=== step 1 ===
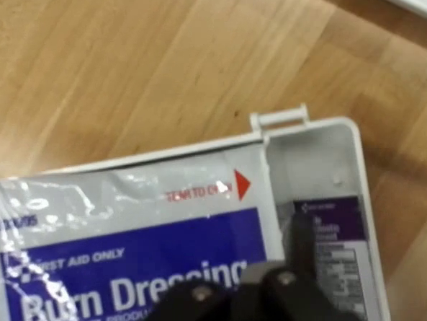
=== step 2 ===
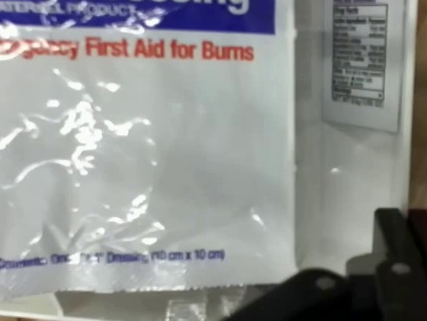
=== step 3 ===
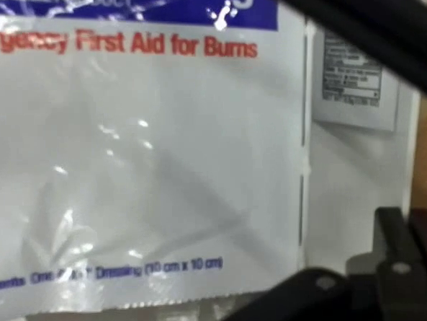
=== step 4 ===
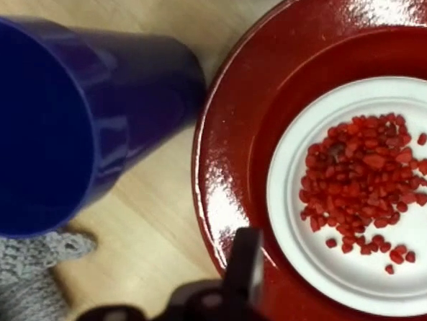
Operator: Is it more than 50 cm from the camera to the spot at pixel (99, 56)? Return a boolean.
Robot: false
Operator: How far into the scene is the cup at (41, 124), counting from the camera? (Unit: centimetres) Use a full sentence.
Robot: The image puts the cup at (41, 124) at a depth of 28.5 cm.
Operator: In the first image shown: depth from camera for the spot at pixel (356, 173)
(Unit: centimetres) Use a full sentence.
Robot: The camera's distance to the spot at pixel (356, 173) comes out to 20.9 cm.
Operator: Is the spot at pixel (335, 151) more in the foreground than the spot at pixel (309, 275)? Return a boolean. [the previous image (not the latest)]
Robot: false
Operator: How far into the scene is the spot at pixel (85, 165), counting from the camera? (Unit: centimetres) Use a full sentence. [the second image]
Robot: From the look of it, the spot at pixel (85, 165) is 16.9 cm from the camera.
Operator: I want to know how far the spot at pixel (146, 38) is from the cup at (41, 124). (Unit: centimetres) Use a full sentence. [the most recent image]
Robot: In the real scene, the spot at pixel (146, 38) and the cup at (41, 124) are separated by 7.2 cm, point to point.
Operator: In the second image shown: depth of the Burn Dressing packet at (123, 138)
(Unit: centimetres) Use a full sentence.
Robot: The image puts the Burn Dressing packet at (123, 138) at a depth of 16.7 cm.
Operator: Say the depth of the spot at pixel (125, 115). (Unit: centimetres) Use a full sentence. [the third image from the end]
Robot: The image puts the spot at pixel (125, 115) at a depth of 16.6 cm.
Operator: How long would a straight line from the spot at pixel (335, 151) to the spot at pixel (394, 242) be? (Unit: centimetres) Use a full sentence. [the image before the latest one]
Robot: The spot at pixel (394, 242) lies at a distance from the spot at pixel (335, 151) of about 5.4 cm.
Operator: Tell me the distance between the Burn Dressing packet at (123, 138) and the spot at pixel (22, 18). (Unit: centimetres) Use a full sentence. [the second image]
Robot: The Burn Dressing packet at (123, 138) and the spot at pixel (22, 18) are 4.1 cm apart.
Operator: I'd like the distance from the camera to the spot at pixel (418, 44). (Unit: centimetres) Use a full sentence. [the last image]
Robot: The spot at pixel (418, 44) is at a depth of 28.6 cm.
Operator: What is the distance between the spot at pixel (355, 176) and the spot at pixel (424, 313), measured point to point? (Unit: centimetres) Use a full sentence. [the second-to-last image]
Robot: The distance of the spot at pixel (355, 176) from the spot at pixel (424, 313) is about 9.3 cm.
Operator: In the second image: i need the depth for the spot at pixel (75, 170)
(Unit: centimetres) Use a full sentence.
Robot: The spot at pixel (75, 170) has a depth from the camera of 17.0 cm.
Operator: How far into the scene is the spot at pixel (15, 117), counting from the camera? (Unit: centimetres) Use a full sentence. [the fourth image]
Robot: The camera sees the spot at pixel (15, 117) at a depth of 27.9 cm.
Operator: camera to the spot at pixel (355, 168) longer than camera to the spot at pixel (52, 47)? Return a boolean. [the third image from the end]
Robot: true
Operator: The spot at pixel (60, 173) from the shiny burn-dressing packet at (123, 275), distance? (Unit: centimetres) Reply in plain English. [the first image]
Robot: Straight-line distance, the spot at pixel (60, 173) to the shiny burn-dressing packet at (123, 275): 4.1 cm.
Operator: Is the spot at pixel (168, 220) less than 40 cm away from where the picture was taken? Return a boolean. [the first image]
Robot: true
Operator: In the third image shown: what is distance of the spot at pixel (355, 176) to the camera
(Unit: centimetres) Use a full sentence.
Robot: The spot at pixel (355, 176) sits 18.4 cm from the camera.
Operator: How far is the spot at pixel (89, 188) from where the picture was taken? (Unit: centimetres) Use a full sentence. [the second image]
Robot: The camera is separated from the spot at pixel (89, 188) by 17.1 cm.
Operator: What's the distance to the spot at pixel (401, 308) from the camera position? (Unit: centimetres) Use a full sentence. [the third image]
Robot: In camera coordinates, the spot at pixel (401, 308) has a depth of 9.7 cm.
